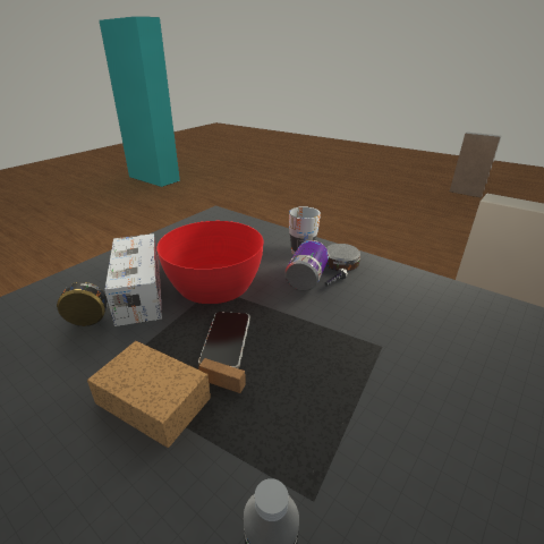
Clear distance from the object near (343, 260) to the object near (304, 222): 3.1 cm
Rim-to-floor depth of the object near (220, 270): 10.0 cm
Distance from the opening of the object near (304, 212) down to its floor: 10.7 cm
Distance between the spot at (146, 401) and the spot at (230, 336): 21.2 cm
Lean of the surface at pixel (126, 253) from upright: 90°
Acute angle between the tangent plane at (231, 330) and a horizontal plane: 0°
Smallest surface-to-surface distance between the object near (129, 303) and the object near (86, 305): 0.8 cm
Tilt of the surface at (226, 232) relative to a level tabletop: 80°
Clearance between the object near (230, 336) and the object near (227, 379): 0.8 cm
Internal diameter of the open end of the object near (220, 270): 22.0 cm
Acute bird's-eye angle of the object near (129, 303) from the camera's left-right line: 74°
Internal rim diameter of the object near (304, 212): 7.0 cm
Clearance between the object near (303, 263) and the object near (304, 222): 3.1 cm
